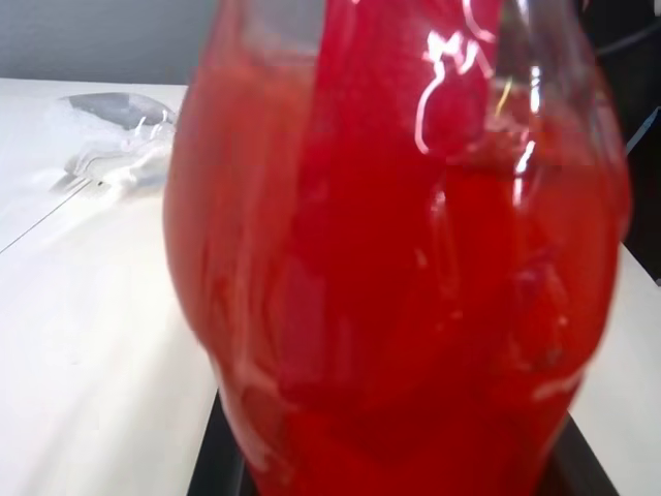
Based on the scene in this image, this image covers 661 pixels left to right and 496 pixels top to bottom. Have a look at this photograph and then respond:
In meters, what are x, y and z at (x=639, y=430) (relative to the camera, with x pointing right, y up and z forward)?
(0.131, -0.075, 0.168)

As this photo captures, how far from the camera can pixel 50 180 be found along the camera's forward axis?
0.303m

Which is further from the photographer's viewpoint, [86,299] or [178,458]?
[86,299]

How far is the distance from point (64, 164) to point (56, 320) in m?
0.139

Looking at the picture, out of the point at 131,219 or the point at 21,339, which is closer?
the point at 21,339

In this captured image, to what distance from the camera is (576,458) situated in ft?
0.223

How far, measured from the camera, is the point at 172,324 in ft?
0.679

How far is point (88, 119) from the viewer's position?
284 mm

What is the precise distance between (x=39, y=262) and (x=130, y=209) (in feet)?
0.236

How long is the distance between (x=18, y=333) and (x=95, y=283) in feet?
0.145

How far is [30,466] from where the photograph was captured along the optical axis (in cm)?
15.1

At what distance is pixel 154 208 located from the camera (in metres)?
0.299

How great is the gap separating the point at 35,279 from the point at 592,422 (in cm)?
29.6

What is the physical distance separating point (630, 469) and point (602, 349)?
0.056m

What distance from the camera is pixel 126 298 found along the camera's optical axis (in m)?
0.223

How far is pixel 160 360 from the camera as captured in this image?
0.624ft

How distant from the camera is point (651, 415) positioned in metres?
0.174

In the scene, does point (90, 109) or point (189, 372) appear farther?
point (90, 109)

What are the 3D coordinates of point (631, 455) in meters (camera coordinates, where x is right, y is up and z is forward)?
(0.121, -0.081, 0.160)

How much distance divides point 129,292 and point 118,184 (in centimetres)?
10.3

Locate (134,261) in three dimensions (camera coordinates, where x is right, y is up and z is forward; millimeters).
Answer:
(-120, -6, 249)
